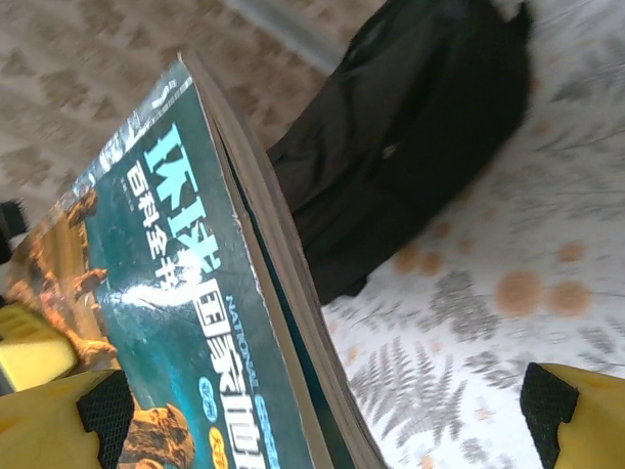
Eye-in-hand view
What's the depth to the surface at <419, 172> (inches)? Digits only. 15.5
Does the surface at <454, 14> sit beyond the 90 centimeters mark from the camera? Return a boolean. false
